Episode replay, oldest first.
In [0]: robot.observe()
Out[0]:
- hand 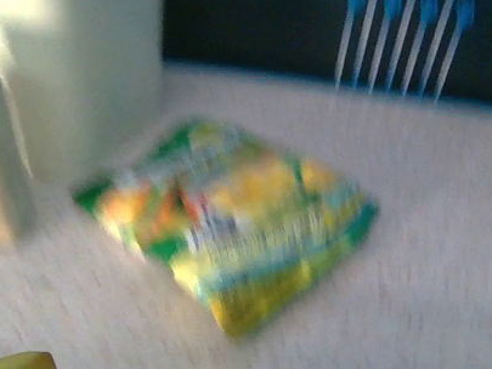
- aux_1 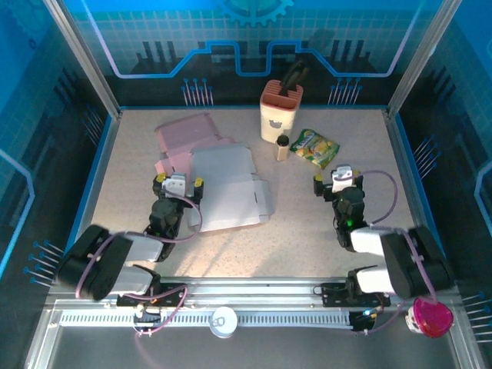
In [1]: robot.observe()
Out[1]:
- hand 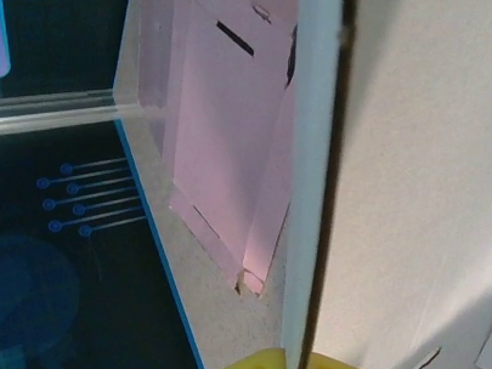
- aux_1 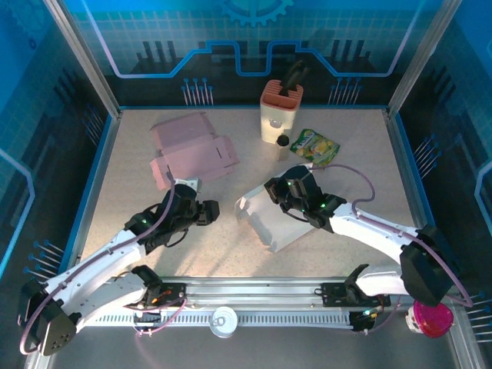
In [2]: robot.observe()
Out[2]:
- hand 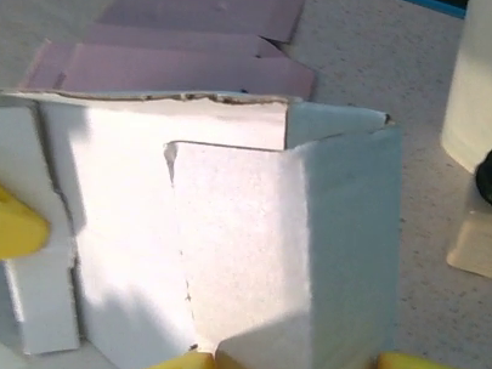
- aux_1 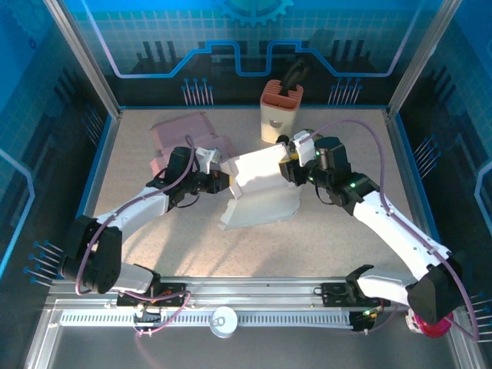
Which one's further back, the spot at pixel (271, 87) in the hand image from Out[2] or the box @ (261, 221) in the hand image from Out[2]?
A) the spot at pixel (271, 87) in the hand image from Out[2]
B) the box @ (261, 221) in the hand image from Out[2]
A
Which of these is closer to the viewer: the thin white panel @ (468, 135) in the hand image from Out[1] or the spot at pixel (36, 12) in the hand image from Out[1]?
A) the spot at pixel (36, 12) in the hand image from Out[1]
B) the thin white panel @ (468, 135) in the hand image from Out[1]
B
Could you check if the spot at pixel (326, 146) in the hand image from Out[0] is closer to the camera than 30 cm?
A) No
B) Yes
A
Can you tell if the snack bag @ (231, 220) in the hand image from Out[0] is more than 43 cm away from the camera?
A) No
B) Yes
A
